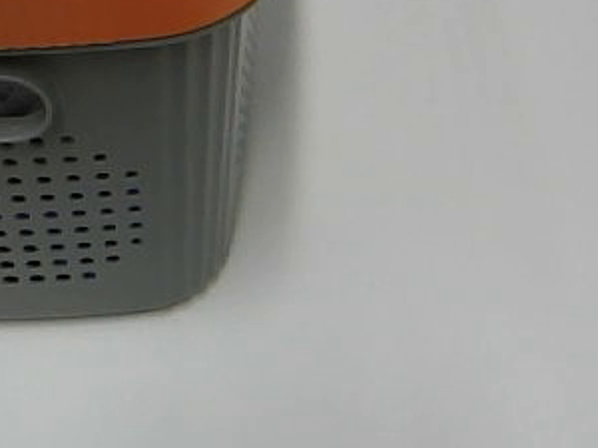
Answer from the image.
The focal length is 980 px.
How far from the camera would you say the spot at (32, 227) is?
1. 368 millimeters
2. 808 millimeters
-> 1. 368 millimeters
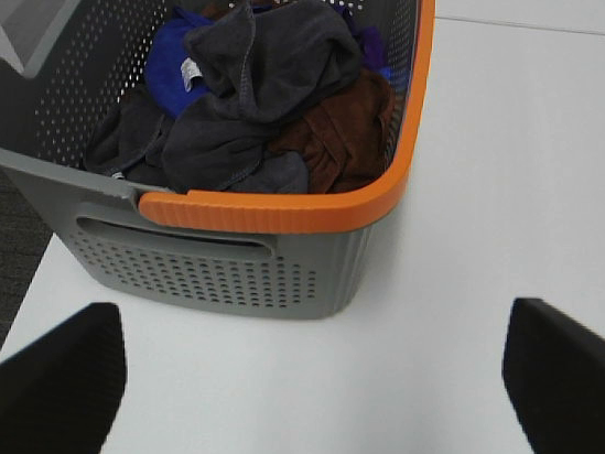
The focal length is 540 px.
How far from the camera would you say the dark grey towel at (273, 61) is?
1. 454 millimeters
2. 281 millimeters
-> 1. 454 millimeters
